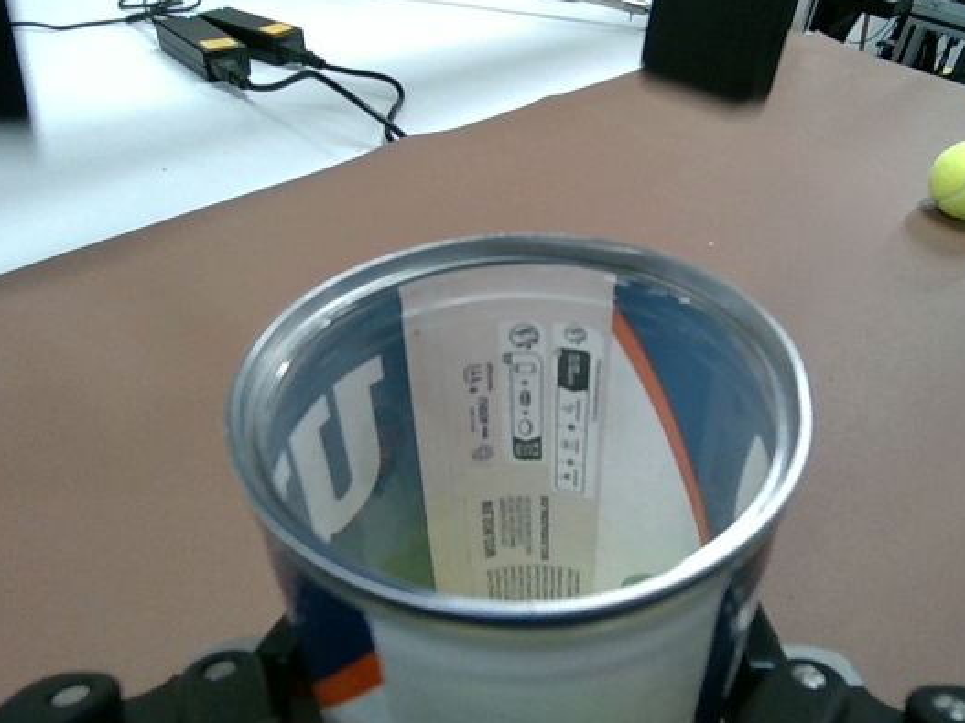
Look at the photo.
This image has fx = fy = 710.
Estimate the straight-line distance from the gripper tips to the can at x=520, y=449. 4.0 cm, roughly.
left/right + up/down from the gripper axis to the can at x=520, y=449 You'd move 0.4 cm left and 3.7 cm up.
